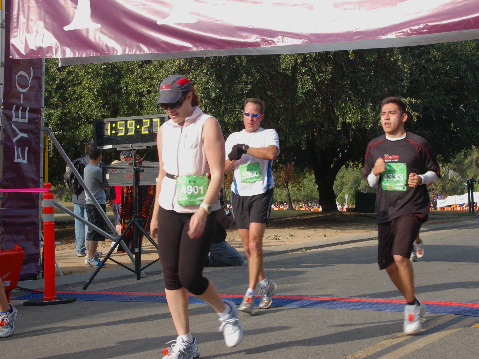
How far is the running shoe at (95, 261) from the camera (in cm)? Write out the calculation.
Edge pixels: (86, 261), (102, 261)
True size across the view ≈ 20.9 cm
Size in the image = 102 - 86 = 16 px
Focal length ≈ 940 px
Depth = focal length · true size / size in the image = 940 · 20.9 / 16 = 1227.9 cm
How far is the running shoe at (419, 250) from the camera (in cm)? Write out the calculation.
Edge pixels: (415, 241), (418, 258)
True size across the view ≈ 24.0 cm
Size in the image = √((418 - 415)² + (258 - 241)²) = 17 px
Depth = focal length · true size / size in the image = 940 · 24.0 / 17 = 1327.1 cm
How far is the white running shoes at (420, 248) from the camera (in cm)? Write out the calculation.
Edge pixels: (415, 241), (420, 258)
True size across the view ≈ 24.5 cm
Size in the image = √((420 - 415)² + (258 - 241)²) = 18 px
Depth = focal length · true size / size in the image = 940 · 24.5 / 18 = 1279.4 cm
